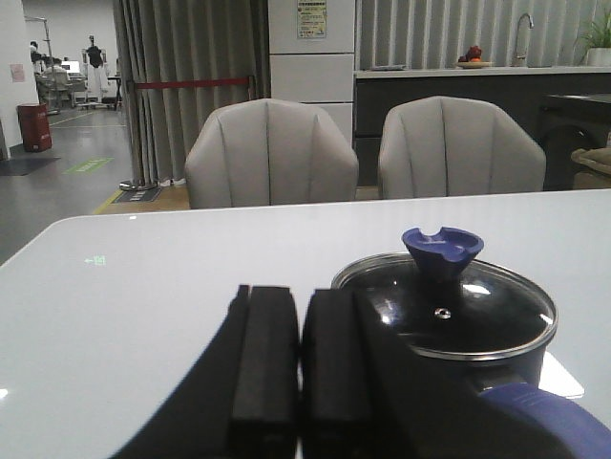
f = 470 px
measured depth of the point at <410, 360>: 8.2 centimetres
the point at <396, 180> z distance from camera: 132.4 centimetres
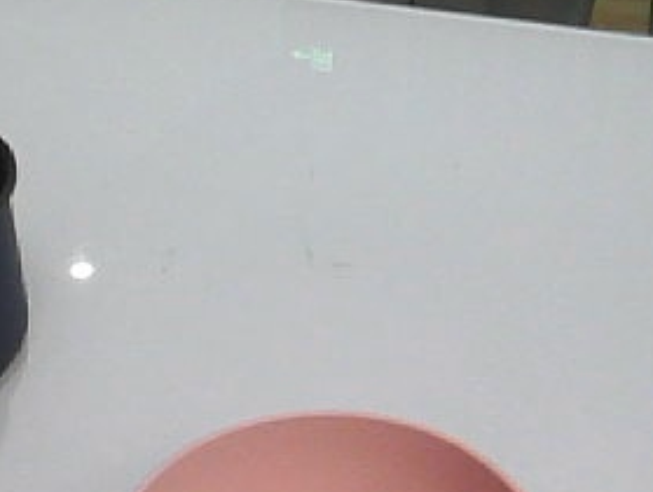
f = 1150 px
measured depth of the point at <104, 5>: 96.1 centimetres
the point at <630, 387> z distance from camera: 50.8 centimetres
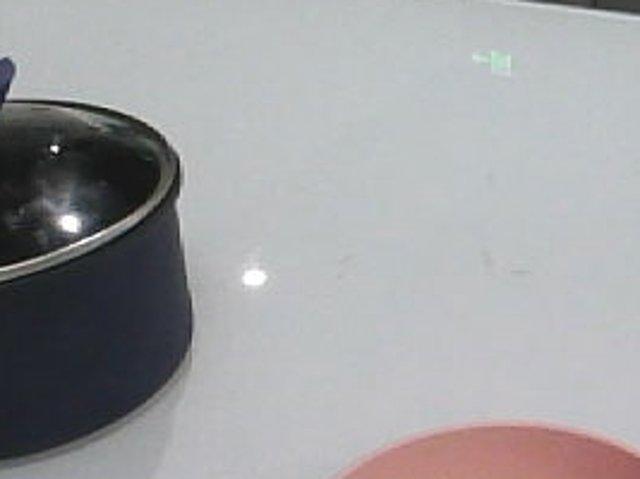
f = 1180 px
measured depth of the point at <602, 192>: 66.4 centimetres
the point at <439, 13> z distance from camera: 95.0 centimetres
